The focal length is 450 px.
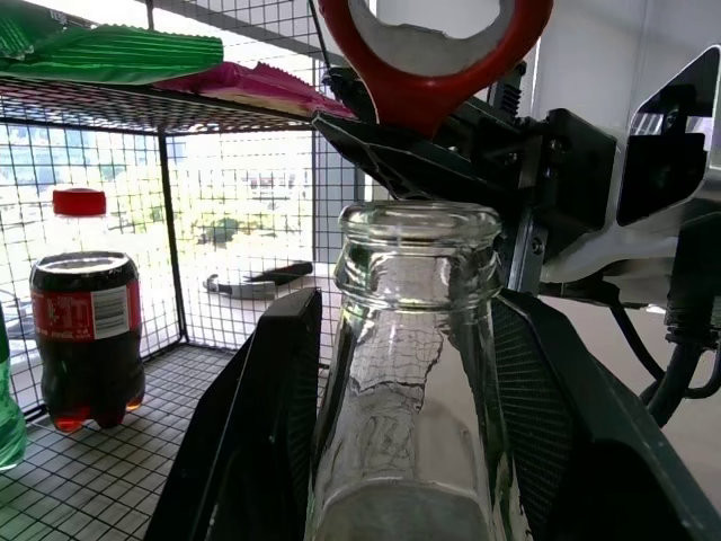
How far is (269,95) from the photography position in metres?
0.201

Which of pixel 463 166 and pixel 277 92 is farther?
pixel 277 92

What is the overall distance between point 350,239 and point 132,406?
0.301m

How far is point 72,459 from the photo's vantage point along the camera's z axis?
0.267 metres

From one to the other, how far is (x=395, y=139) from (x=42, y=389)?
0.959ft

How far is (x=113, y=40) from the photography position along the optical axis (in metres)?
0.129

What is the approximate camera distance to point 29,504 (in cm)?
23.1

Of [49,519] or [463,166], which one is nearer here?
[463,166]

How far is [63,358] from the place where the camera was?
274 mm

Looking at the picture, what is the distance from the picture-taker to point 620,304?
18.5cm

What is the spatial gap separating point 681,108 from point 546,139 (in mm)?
35

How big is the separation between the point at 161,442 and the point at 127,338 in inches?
2.80

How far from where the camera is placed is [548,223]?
144mm

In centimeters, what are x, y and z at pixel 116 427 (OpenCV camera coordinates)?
(-16.7, 10.8, 30.1)

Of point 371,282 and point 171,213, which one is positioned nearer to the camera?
point 371,282

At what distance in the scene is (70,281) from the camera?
0.264 metres

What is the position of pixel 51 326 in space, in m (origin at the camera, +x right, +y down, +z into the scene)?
(-0.188, 0.034, 0.267)

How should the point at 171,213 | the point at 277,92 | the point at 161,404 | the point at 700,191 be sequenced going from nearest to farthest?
the point at 700,191 → the point at 277,92 → the point at 161,404 → the point at 171,213

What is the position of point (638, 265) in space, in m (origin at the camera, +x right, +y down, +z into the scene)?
(0.102, -0.002, 0.162)

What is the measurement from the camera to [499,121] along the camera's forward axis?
0.482ft

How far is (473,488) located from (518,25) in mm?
88

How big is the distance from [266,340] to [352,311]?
0.057 ft

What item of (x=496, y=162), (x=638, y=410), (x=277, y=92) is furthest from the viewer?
(x=277, y=92)
